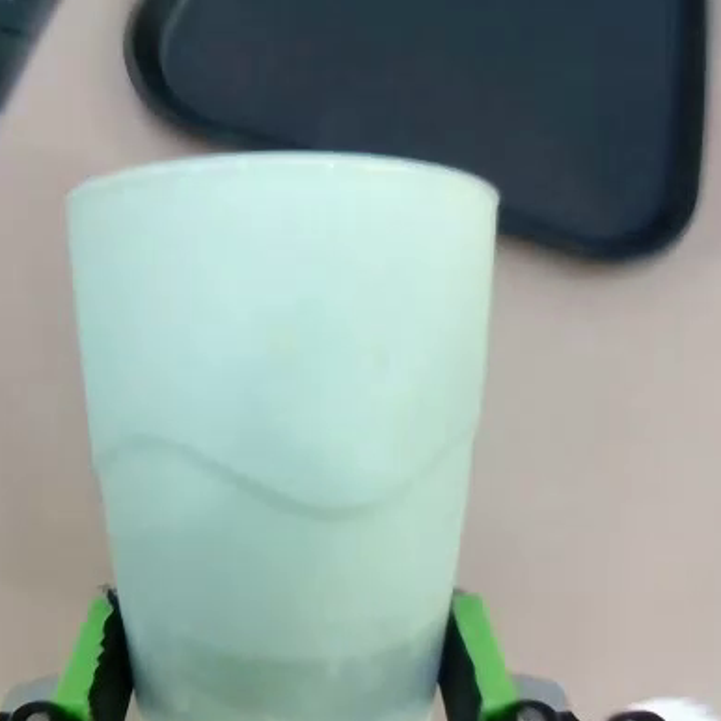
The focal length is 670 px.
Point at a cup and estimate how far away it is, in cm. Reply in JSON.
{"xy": [285, 306], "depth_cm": 8.9}
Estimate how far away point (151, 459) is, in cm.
10.3
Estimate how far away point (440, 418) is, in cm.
10.4
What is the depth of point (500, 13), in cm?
25.9
